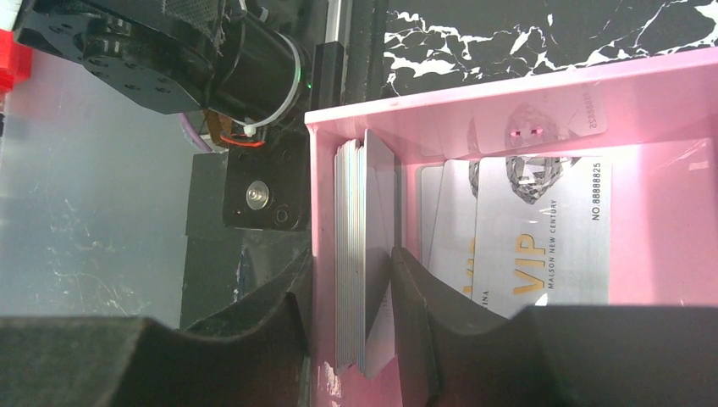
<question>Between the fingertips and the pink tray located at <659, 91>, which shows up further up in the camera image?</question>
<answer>the pink tray located at <659, 91></answer>
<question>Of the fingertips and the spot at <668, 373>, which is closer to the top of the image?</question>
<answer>the fingertips</answer>
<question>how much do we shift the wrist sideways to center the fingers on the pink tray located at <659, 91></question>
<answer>9 cm right</answer>
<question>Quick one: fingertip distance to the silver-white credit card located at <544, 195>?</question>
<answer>9 cm</answer>
